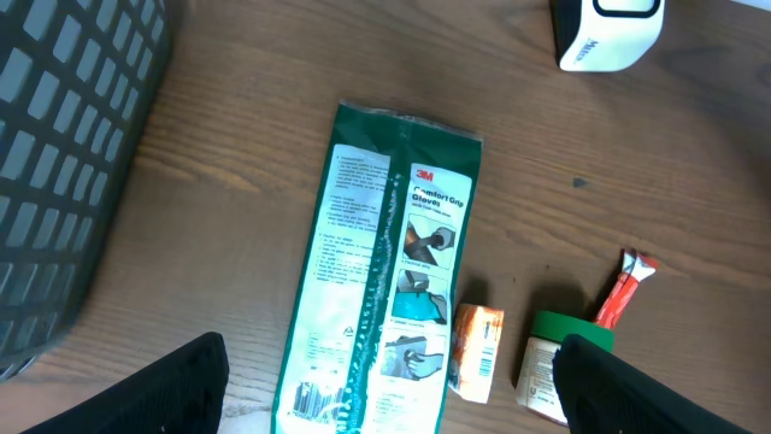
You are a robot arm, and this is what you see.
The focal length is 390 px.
Query: How long is the small orange box near <477, 320>?
Result: My estimate is 2.9 inches.
Query: I'd like to know the width of the small orange box near <477, 320>.
Result: Best guess: 1.4 inches.
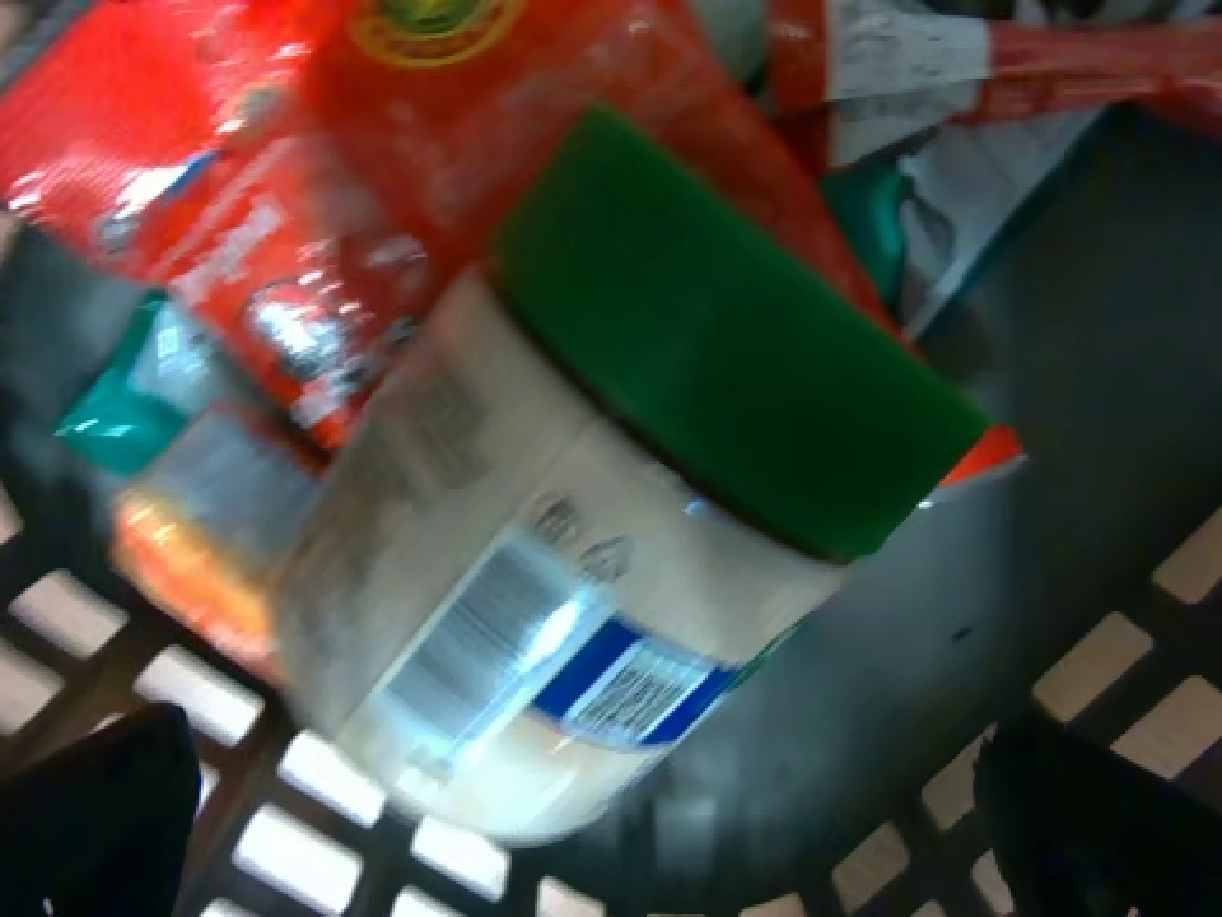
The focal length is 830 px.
Query: I'd like to know the width of the jar near <589, 520>.
Result: Best guess: 3.1 inches.
